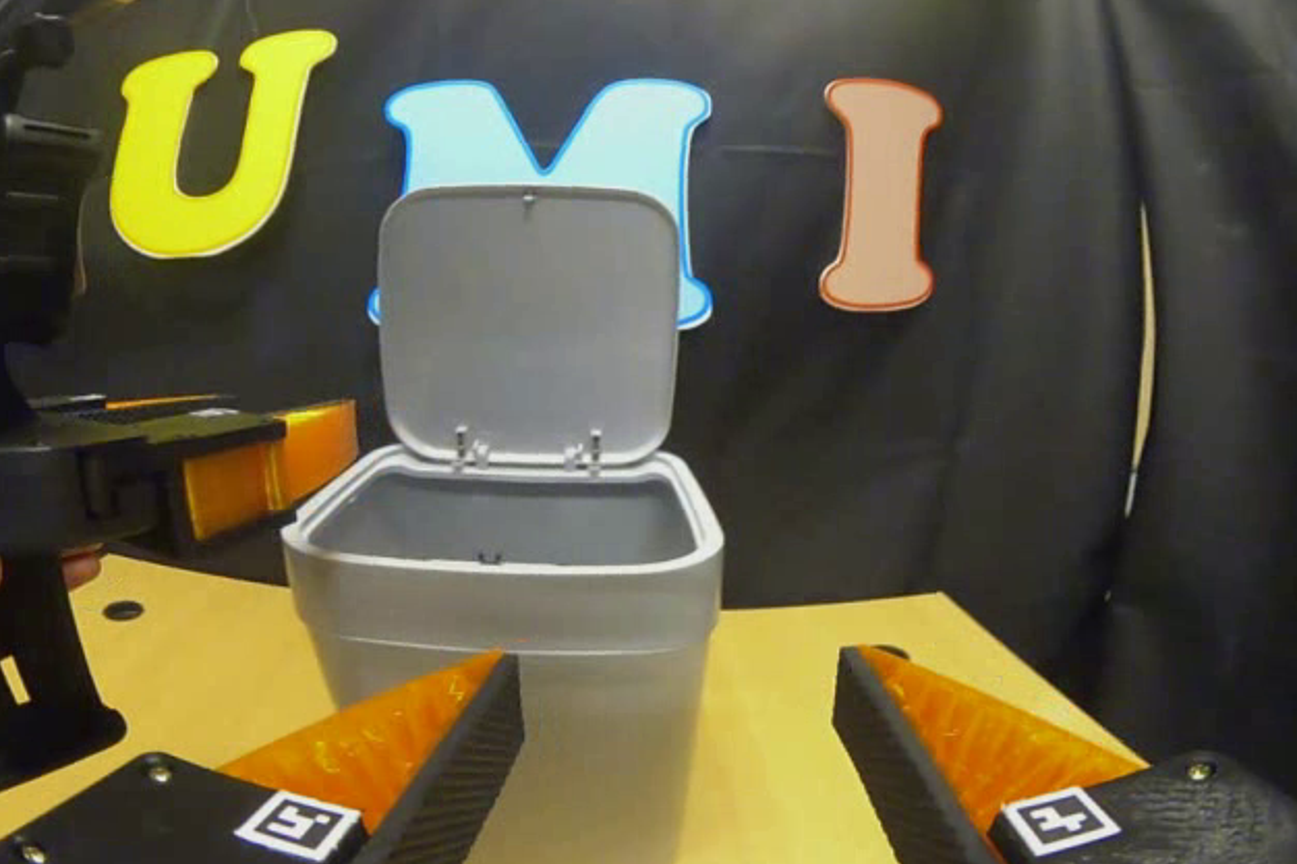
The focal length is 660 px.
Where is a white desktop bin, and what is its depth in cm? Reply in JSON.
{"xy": [510, 533], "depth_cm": 45.2}
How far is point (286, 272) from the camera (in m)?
0.602
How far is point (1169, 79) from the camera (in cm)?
55.8
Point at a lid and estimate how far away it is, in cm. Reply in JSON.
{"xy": [529, 270], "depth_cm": 39.8}
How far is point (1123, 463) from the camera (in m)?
0.719
